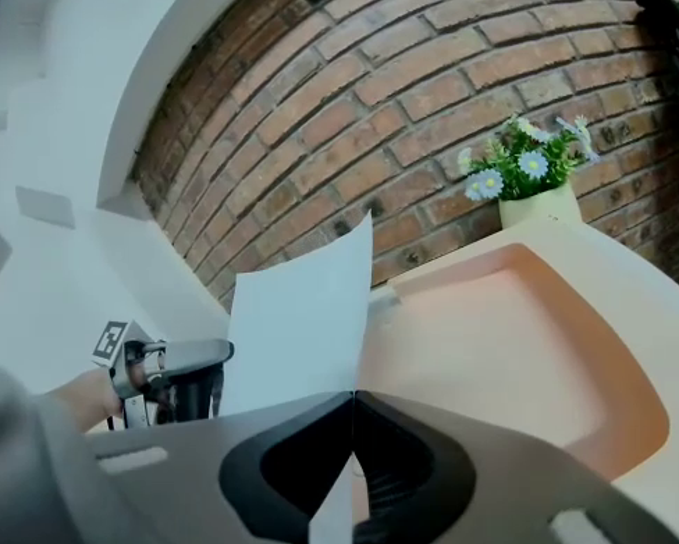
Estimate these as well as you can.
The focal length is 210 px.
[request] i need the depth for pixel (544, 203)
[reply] About 199 mm.
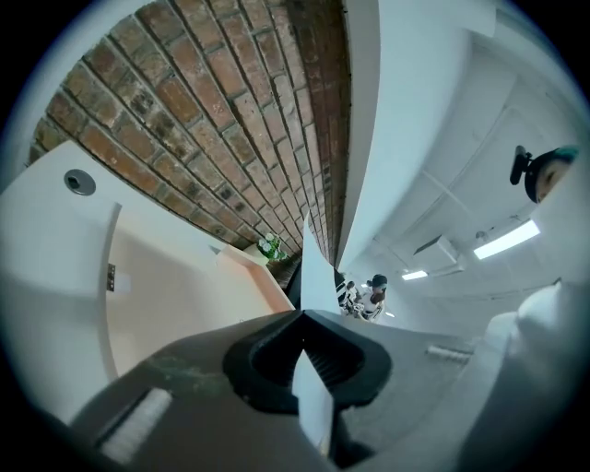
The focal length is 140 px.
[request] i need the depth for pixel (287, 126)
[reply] About 354 mm.
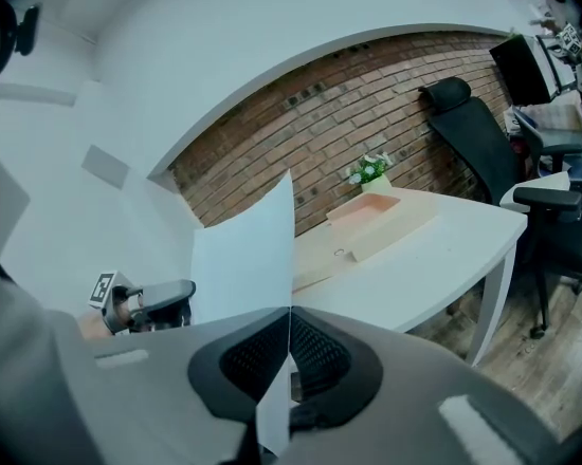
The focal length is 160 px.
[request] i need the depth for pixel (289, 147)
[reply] About 666 mm.
